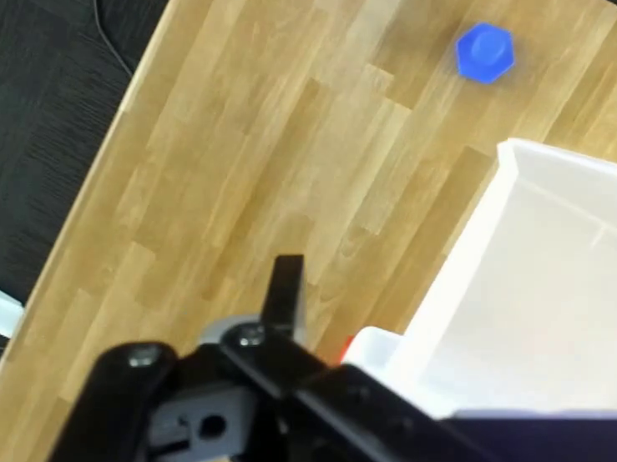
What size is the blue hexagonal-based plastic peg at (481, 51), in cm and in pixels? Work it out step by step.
Real span ≈ 4.9 cm
Opposite edges: (456, 42), (513, 63)
Span in the image = √((513 - 456)² + (63 - 42)²) = 61 px
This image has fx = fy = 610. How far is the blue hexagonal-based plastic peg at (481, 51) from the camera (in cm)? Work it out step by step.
Distance = focal length × real span / span in the image = 610 × 4.9 / 61 = 49.0 cm
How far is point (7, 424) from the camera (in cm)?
59.2
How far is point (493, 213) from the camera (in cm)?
34.0
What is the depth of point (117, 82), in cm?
134.7
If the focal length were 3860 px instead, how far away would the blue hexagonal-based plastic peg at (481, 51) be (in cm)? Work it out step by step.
Distance = focal length × real span / span in the image = 3860 × 4.9 / 61 = 310.1 cm
